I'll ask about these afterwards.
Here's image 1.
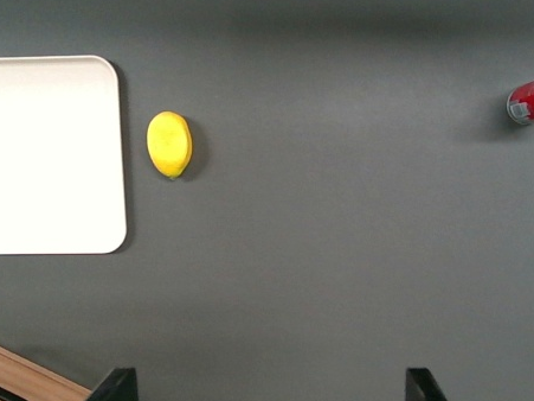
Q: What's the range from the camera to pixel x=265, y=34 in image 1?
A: approximately 62.1 cm
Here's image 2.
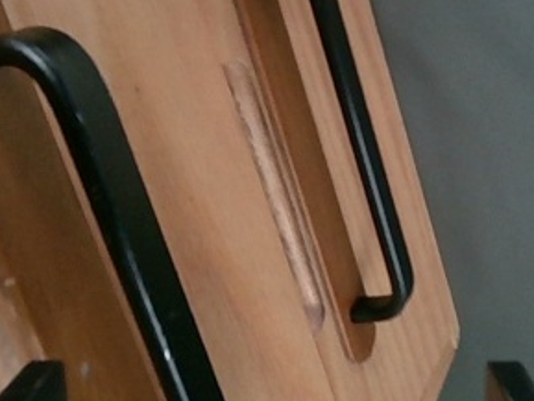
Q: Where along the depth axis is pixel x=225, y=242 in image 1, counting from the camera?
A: approximately 64.6 cm
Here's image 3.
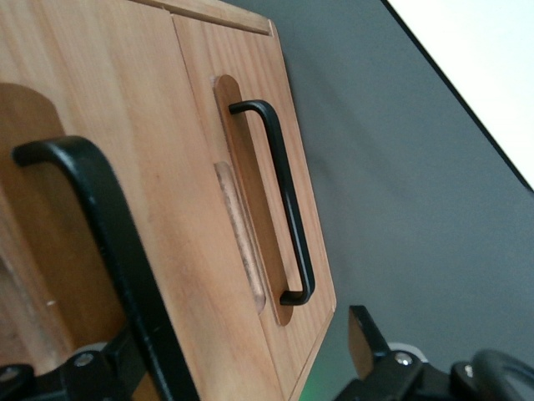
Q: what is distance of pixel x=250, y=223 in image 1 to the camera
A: approximately 64.1 cm
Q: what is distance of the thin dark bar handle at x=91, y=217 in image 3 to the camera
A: approximately 9.8 cm
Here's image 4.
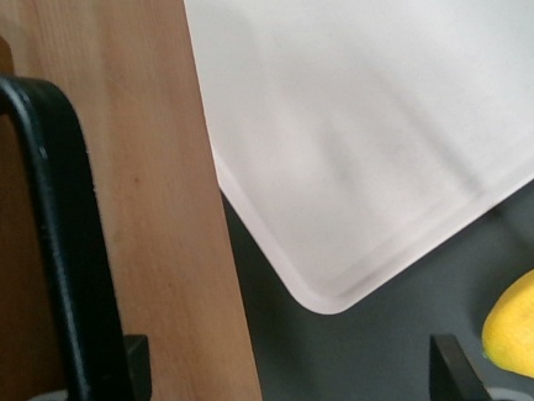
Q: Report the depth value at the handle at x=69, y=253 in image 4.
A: approximately 10.8 cm
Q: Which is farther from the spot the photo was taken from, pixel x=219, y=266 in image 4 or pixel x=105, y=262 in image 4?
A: pixel x=219, y=266 in image 4
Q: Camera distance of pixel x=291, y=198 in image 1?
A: approximately 63.5 cm
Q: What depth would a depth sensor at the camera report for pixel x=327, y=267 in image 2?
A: approximately 31.0 cm
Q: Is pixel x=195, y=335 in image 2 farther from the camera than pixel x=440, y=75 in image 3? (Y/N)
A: N
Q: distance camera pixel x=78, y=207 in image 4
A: approximately 11.1 cm
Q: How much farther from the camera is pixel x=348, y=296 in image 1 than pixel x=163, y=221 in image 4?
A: 45.0 cm
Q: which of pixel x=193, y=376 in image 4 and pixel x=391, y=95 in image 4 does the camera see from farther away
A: pixel x=391, y=95 in image 4
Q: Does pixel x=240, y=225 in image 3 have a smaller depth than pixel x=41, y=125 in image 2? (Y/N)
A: N
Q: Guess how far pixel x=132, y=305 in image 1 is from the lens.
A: approximately 66.2 cm
